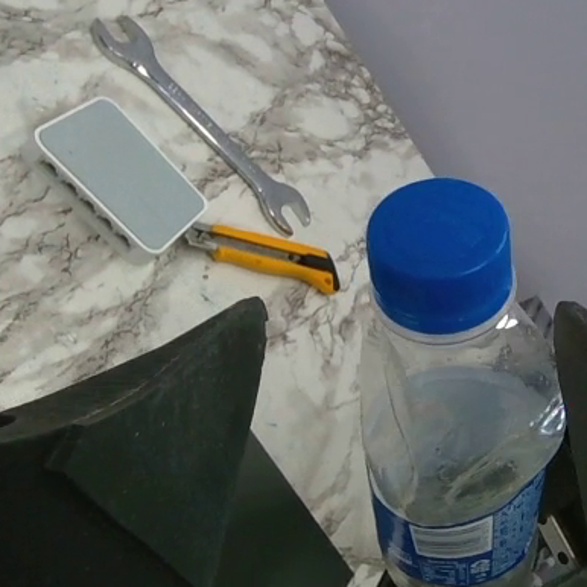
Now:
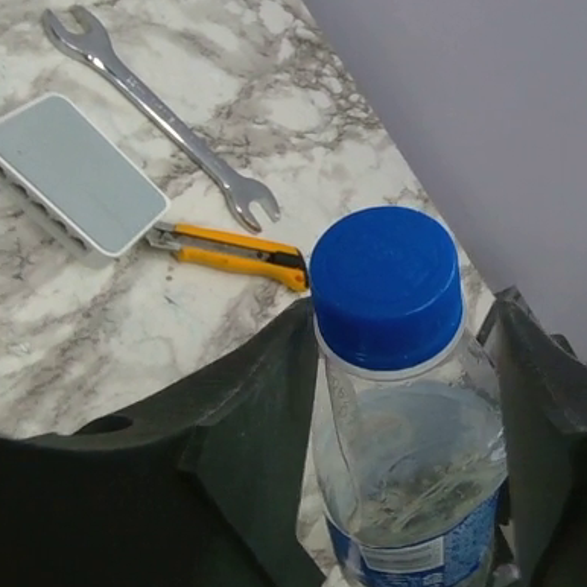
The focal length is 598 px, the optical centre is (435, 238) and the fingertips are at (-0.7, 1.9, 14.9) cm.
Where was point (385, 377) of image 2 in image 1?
[439, 341]
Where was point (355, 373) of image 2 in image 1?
[408, 337]
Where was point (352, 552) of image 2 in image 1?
[397, 536]
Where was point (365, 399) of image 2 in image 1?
[417, 367]
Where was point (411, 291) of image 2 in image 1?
[466, 253]
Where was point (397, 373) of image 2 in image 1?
[451, 337]
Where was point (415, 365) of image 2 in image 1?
[469, 329]
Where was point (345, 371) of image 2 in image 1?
[399, 336]
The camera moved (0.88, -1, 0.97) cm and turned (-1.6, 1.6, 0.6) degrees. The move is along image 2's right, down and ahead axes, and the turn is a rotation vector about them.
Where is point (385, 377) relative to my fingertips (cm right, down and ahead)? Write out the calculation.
Same point in image 1: (439, 341)
Lens distortion: small
With the camera's turn undone = (439, 341) rotated by (1.6, -1.6, -0.6) degrees = (423, 324)
Disparity in y = 324 - 377 = -53 px
Pixels from centre = 324 - 238 = 86 px
Depth = (focal length · move down - pixels from centre · move ahead) / disparity = (598 · (-1) - 86 · 0.97) / (-53) = (-598 - 83.42) / (-53) = -681.42 / (-53) = 12.9 cm
Right of the camera = (x - centre x) · depth / focal length = (385 - 435) · 12.9 / 598 = -1.1 cm
Down from the camera = (y - centre y) · depth / focal length = (377 - 238) · 12.9 / 598 = 3.0 cm
Offset = (right, down, depth) - fingertips = (-1.1, 3.0, 12.9) - (-0.7, 1.9, 14.9) = (-0.4, 1.1, -2.0) cm
Between the fingers? yes
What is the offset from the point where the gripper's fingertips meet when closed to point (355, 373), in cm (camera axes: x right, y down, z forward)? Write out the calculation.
Same point in image 1: (408, 337)
Lens distortion: small
With the camera's turn undone = (408, 337) rotated by (1.6, -1.6, -0.6) degrees = (392, 320)
Disparity in y = 320 - 373 = -53 px
Pixels from centre = 320 - 238 = 82 px
Depth = (focal length · move down - pixels from centre · move ahead) / disparity = (598 · (-1) - 82 · 0.97) / (-53) = (-598 - 79.54) / (-53) = -677.54 / (-53) = 12.8 cm
Right of the camera = (x - centre x) · depth / focal length = (355 - 435) · 12.8 / 598 = -1.7 cm
Down from the camera = (y - centre y) · depth / focal length = (373 - 238) · 12.8 / 598 = 2.9 cm
Offset = (right, down, depth) - fingertips = (-1.7, 2.9, 12.8) - (-0.7, 1.9, 14.9) = (-1.0, 1.0, -2.1) cm
Between the fingers? yes
